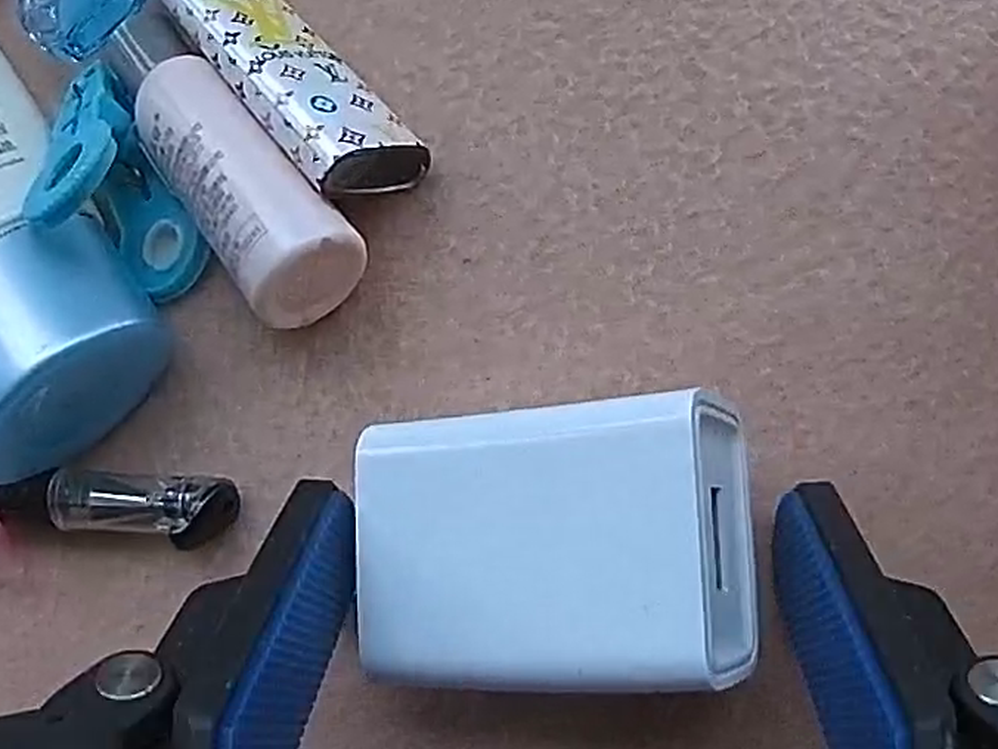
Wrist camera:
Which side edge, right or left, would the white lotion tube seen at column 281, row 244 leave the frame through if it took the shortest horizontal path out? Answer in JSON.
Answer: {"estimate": "left"}
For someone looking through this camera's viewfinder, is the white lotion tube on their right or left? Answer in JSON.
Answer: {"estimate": "left"}
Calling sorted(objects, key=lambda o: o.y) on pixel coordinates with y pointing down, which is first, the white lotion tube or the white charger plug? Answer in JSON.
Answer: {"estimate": "the white lotion tube"}
